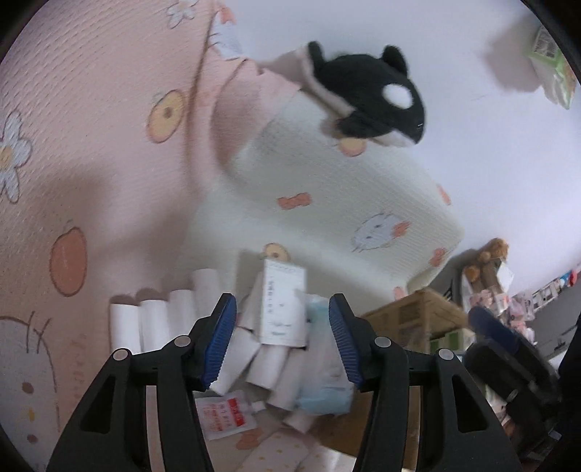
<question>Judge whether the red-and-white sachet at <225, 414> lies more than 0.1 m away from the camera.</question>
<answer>Yep</answer>
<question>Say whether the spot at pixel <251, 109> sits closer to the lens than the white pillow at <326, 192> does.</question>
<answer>Yep</answer>
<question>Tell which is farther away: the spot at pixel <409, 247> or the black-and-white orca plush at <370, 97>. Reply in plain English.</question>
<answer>The spot at pixel <409, 247>, by depth.</answer>
